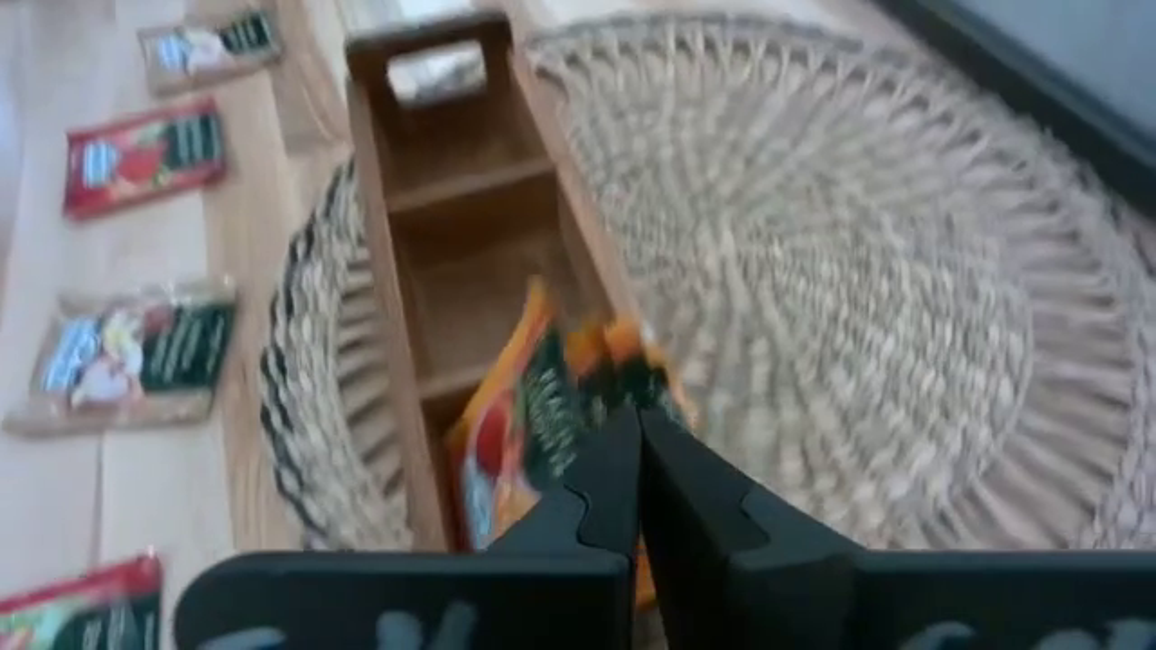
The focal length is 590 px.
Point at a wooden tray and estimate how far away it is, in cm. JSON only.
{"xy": [479, 215], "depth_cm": 22.5}
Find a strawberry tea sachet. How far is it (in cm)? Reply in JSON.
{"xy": [147, 156], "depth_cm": 30.3}
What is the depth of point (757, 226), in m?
0.26
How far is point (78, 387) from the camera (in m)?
0.23
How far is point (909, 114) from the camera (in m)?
0.30
